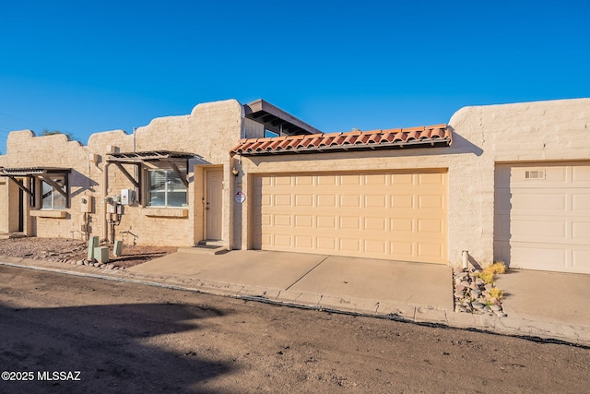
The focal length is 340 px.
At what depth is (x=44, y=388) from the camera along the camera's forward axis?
3.21 m

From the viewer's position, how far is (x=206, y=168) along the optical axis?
10609mm

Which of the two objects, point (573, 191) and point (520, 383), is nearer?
point (520, 383)

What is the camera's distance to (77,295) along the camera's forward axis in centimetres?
620

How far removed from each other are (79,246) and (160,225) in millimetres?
2753

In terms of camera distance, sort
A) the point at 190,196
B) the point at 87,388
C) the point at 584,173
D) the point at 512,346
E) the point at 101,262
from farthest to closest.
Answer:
1. the point at 190,196
2. the point at 101,262
3. the point at 584,173
4. the point at 512,346
5. the point at 87,388

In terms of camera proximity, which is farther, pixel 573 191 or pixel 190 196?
pixel 190 196

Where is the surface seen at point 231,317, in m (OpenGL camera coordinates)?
(-0.95, -1.81, -5.13)

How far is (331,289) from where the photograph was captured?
20.9ft

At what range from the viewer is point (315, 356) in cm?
389

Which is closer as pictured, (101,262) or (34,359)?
(34,359)

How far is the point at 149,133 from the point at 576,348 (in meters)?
11.4

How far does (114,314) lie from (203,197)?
5.68m

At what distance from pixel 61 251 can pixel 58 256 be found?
2.66ft

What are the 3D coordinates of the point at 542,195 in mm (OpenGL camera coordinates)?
(5241, 39, -7254)

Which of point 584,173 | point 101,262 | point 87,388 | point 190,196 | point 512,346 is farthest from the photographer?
point 190,196

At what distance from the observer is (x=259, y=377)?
342cm

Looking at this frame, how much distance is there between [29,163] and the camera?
13.6 m

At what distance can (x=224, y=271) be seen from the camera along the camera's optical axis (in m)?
7.64

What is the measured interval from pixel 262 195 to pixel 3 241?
10.3m

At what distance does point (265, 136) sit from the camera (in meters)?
12.0

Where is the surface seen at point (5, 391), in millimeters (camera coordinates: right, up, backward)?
(-2664, -1788, -3148)

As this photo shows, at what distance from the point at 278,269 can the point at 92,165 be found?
8.73 metres
